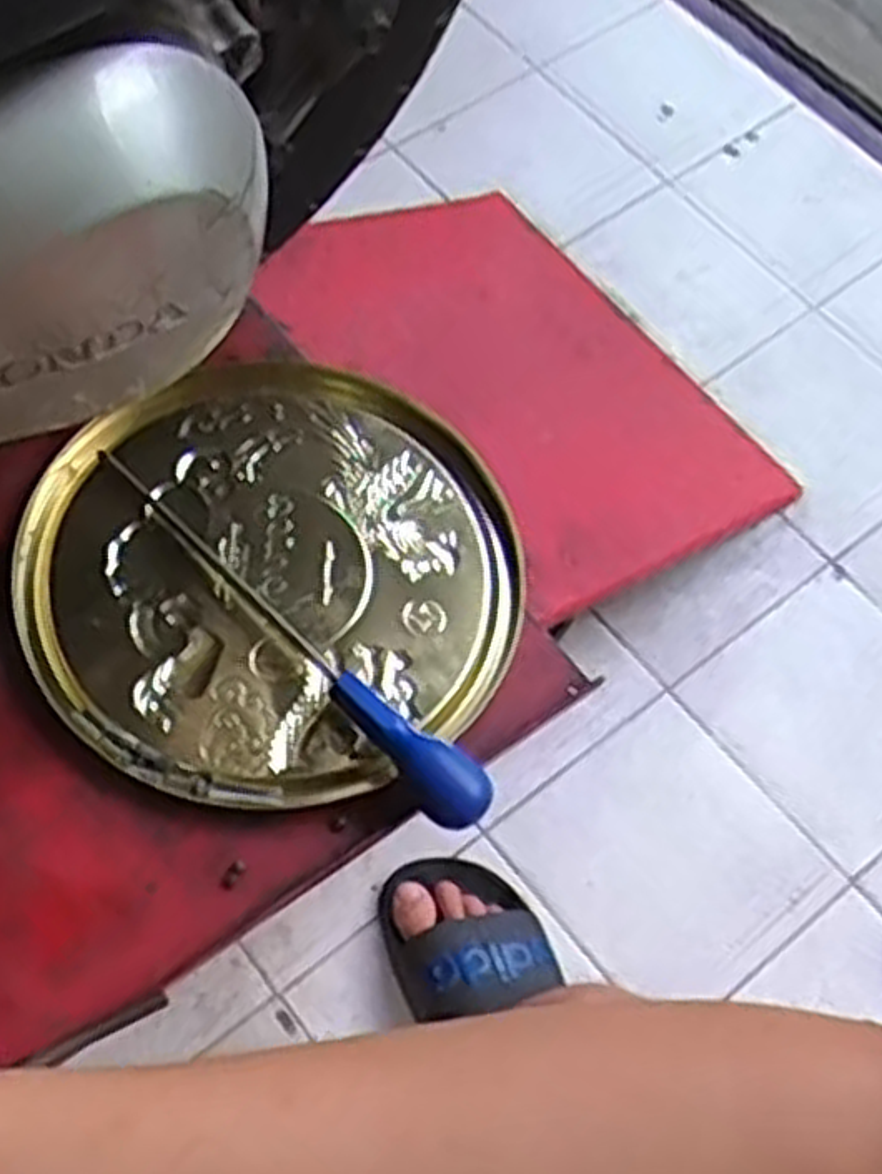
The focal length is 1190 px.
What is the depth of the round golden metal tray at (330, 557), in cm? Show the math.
Endpoints: (11, 586), (525, 586)
True span ~ 27.5 cm
Apparent span = 525 - 11 = 514 px
Depth = focal length * true span / apparent span = 1190 * 27.5 / 514 = 63.7 cm
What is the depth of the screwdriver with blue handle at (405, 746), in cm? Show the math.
Endpoints: (106, 452), (479, 822)
True span ~ 26.9 cm
Apparent span = sqrt((479 - 106)**2 + (822 - 452)**2) = 525 px
Depth = focal length * true span / apparent span = 1190 * 26.9 / 525 = 61.0 cm
